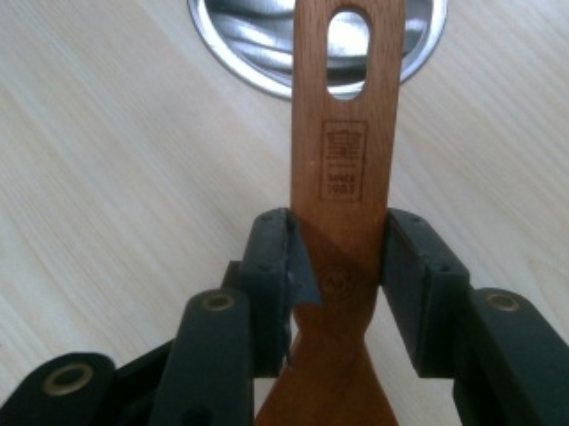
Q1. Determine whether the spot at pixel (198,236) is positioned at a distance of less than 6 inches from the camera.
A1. No

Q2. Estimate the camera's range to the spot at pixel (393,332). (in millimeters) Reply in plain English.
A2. The z-distance from the camera to the spot at pixel (393,332) is 186 millimeters.

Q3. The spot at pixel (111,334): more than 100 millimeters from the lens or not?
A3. Yes

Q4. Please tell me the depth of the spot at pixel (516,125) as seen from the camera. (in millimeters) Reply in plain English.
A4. The spot at pixel (516,125) has a depth from the camera of 210 millimeters.

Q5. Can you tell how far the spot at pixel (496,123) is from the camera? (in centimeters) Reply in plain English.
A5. Along the camera's viewing axis, the spot at pixel (496,123) is 21.0 centimeters out.

